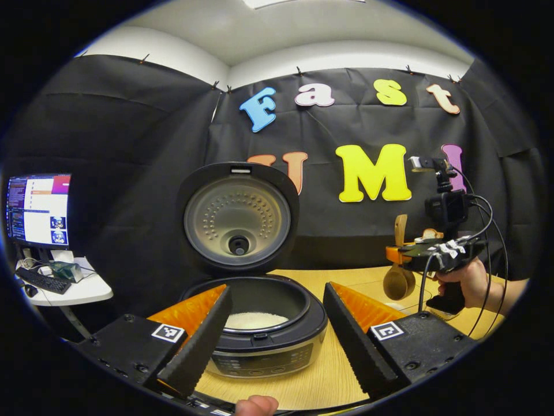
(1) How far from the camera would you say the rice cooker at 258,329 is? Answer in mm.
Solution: approximately 161 mm
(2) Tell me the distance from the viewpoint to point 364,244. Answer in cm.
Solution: approximately 71.6 cm
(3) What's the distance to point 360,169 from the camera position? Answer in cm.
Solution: approximately 72.2 cm
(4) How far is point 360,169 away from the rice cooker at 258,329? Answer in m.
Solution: approximately 0.761 m
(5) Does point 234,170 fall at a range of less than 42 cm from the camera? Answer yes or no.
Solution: yes
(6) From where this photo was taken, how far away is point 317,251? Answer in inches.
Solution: approximately 30.5 in
